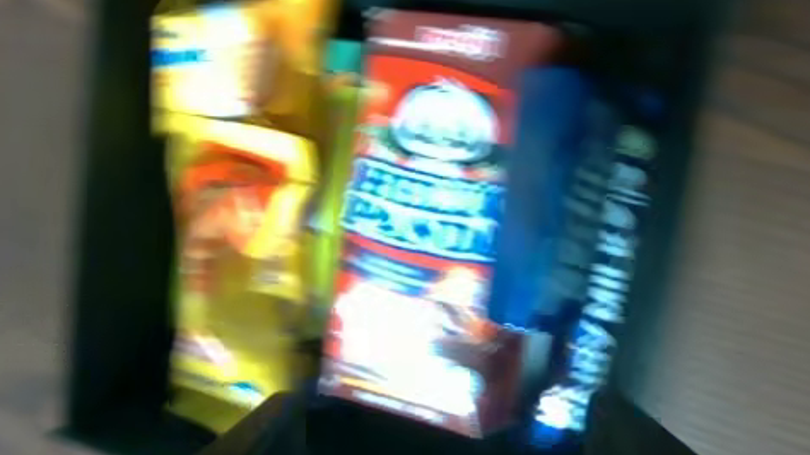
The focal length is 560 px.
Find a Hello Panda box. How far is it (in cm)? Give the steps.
Location: (421, 354)
Opposite edges: (417, 418), (467, 17)
Size in pixels = sqrt((467 - 417)^2 + (418 - 17)^2) = 404 px
Physical size: about 13.6 cm
Distance = focal length * physical size / size in pixels = 560 * 13.6 / 404 = 18.9 cm
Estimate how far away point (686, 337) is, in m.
0.212
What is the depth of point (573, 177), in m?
0.164
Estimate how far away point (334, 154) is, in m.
0.203
